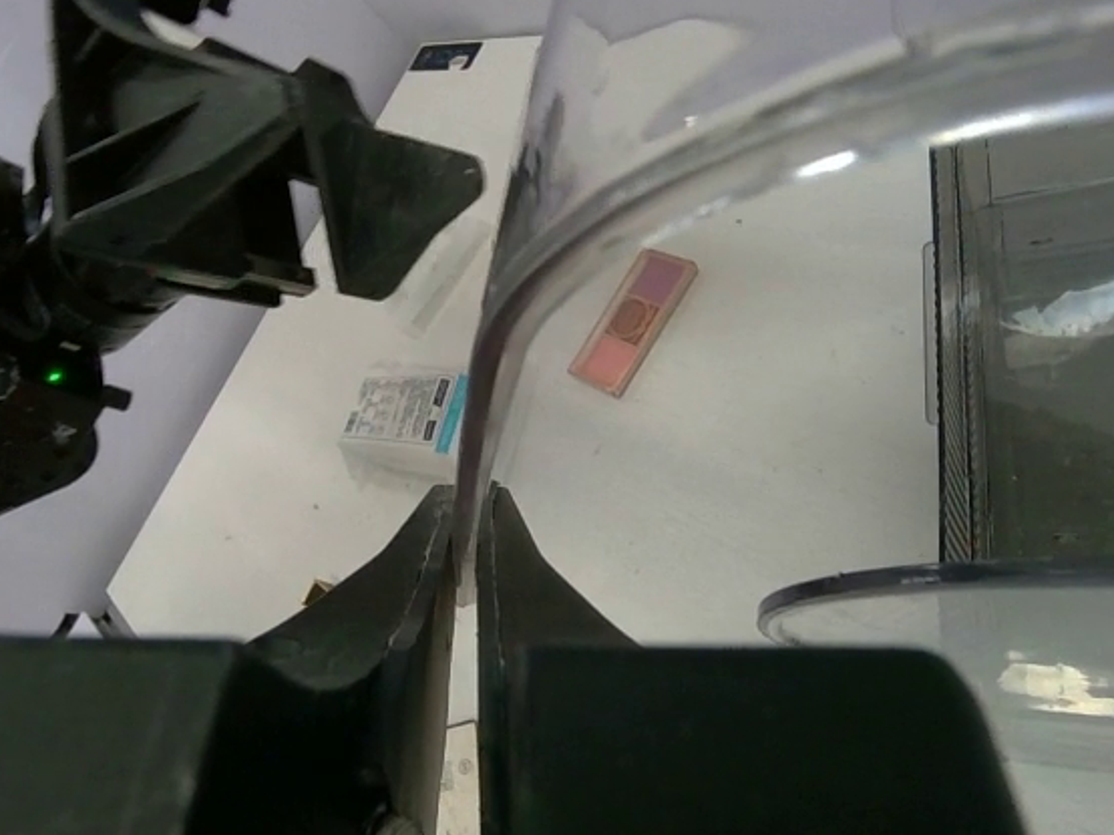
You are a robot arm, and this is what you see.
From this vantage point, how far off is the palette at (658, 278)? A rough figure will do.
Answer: 54 cm.
